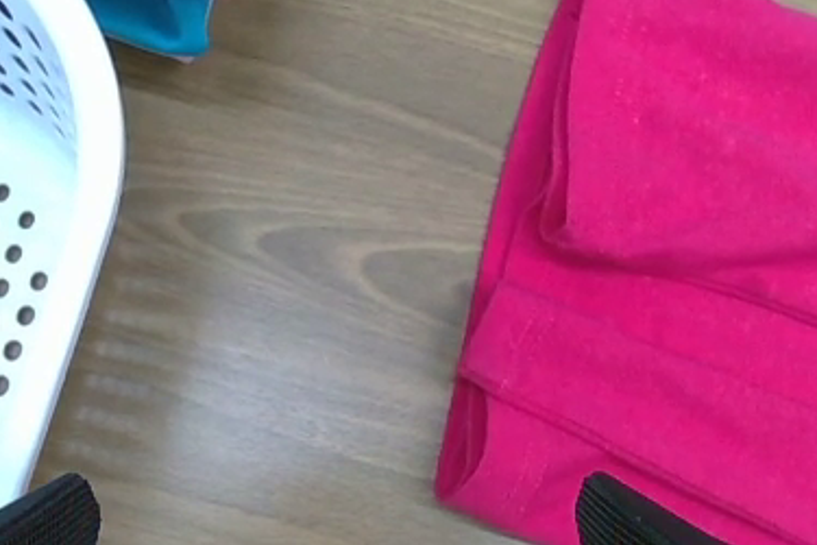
<question>Please estimate the fingertips' distance from the cloth at (765, 297). (in inches) Format: JSON</question>
<answer>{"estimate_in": 8.3}</answer>
